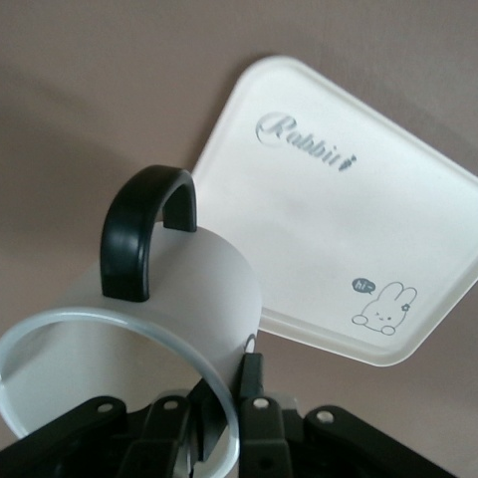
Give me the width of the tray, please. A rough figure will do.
0.22 metres.
